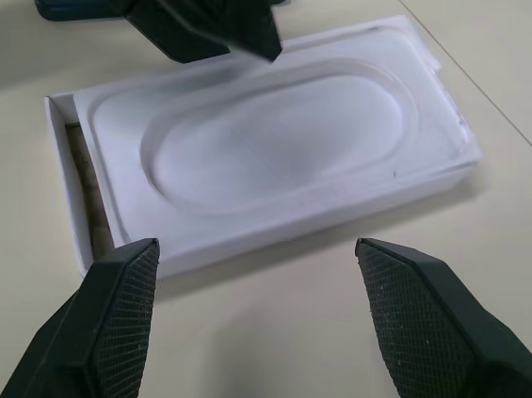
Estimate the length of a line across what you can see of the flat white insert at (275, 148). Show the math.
True span ≈ 18.5 cm
Edges: (65, 197), (457, 106)
Span in the image = √((457 − 65)² + (197 − 106)²) = 402 px
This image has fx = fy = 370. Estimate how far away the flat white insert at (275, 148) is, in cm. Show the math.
Depth = focal length × true span / span in the image = 370 × 18.5 / 402 = 17.0 cm
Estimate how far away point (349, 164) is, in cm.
16.7
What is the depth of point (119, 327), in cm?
6.8
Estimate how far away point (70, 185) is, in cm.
15.5
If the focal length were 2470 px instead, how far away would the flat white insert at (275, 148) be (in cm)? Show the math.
Depth = focal length × true span / span in the image = 2470 × 18.5 / 402 = 113.7 cm
